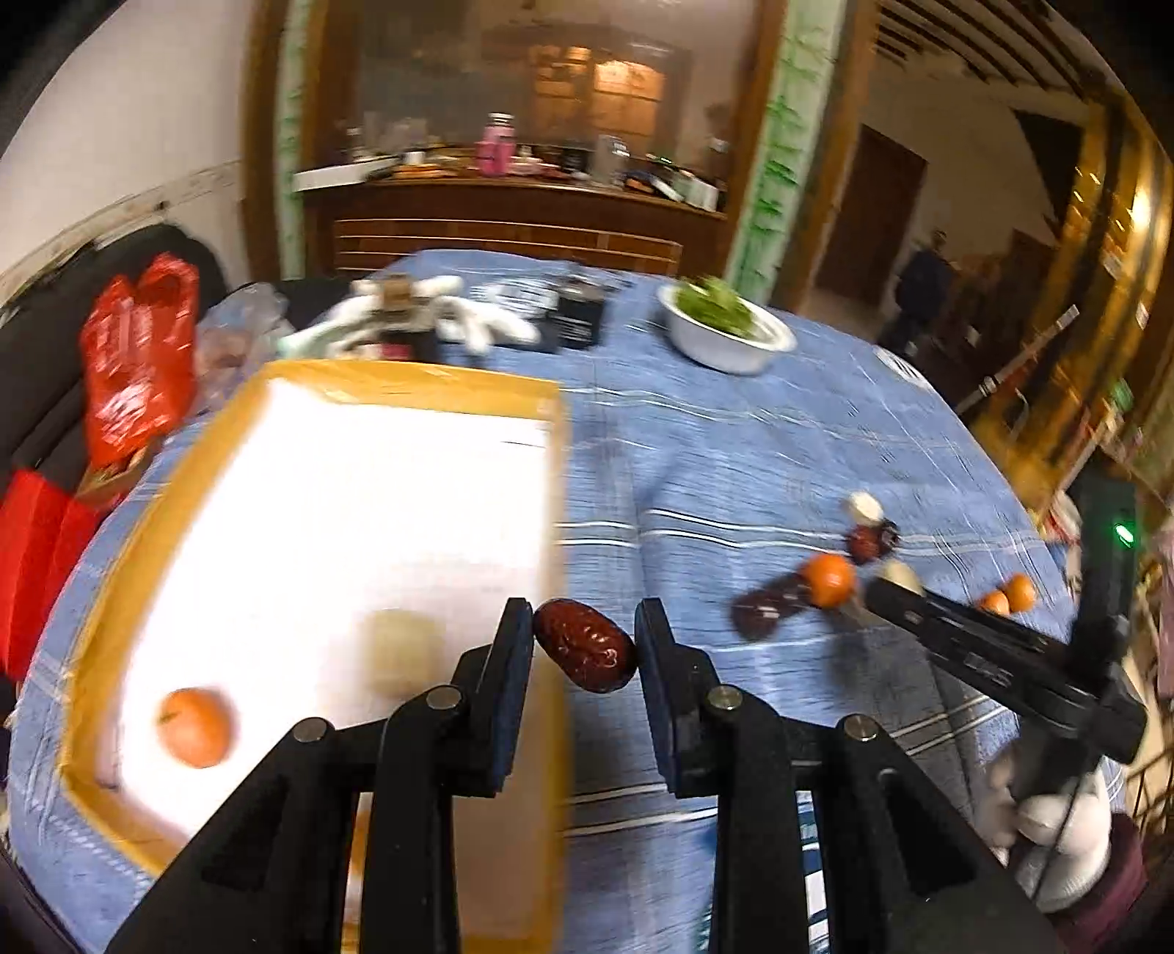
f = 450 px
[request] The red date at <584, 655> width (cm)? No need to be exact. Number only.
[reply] 2
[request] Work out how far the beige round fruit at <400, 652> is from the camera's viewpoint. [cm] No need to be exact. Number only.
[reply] 16
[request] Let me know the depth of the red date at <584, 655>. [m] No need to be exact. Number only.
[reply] 0.11
